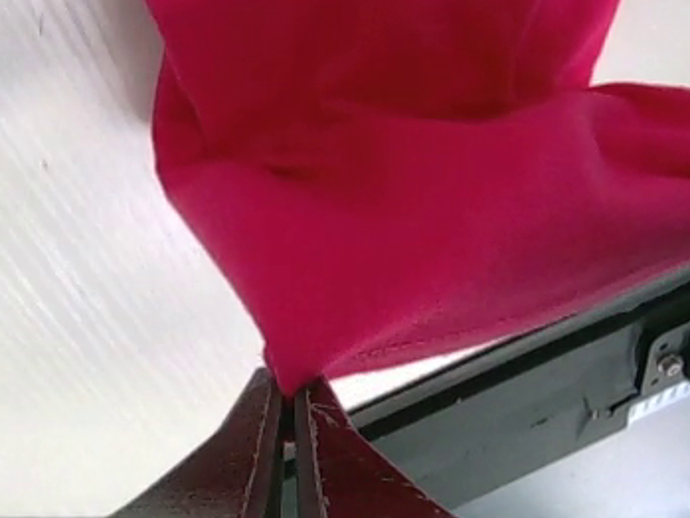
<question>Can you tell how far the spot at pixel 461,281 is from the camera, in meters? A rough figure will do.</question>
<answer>Roughly 0.17 m.</answer>
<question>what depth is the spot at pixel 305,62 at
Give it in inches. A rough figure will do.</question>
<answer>Depth: 9 in.</answer>
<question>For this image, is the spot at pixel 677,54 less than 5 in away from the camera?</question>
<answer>No</answer>
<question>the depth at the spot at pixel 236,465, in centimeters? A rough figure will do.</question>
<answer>Depth: 9 cm.</answer>
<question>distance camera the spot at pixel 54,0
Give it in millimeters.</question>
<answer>204 mm from the camera.</answer>
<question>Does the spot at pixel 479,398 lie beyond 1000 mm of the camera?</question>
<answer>No</answer>
